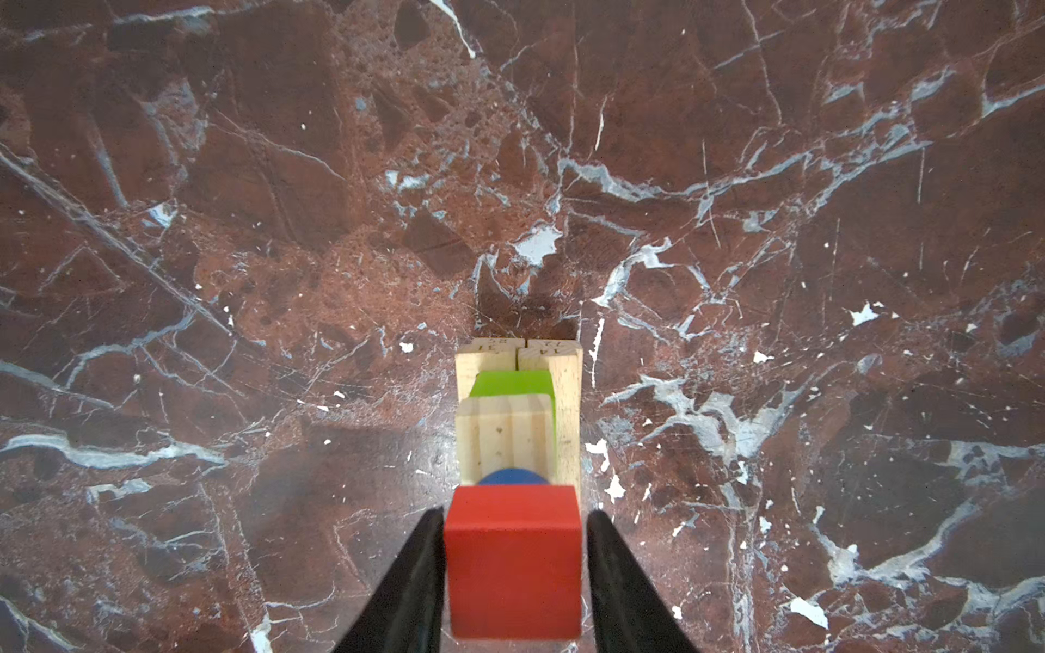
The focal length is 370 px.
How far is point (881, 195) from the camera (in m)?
0.163
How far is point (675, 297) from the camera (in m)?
0.173
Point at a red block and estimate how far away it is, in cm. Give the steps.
Location: (513, 527)
Edge pixels: (447, 562), (582, 562)
Span in the image = 582 - 447 = 135 px
Actual span ≈ 3.0 cm
Distance = focal length * actual span / span in the image = 370 * 3.0 / 135 = 8.2 cm
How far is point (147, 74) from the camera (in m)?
0.158
